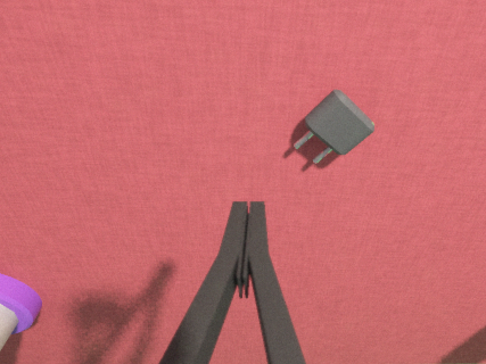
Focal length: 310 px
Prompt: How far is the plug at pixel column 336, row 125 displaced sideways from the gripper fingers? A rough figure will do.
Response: 2 inches right

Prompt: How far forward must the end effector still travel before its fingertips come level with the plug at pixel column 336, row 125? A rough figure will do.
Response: Roughly 4 inches

